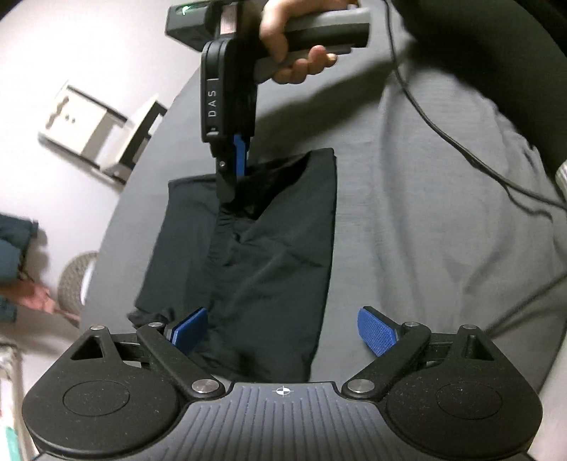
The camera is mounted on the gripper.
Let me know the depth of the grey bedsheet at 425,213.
150 mm.
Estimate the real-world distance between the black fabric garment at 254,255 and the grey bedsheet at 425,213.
131 mm.
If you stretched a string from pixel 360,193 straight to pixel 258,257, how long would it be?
91 mm.
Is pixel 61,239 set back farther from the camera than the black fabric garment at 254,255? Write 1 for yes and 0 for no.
1
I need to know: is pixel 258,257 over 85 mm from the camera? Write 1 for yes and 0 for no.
1
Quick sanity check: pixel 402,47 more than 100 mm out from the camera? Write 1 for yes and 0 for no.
1
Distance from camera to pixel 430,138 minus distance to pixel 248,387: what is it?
105 mm.
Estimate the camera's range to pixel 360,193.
182 mm.
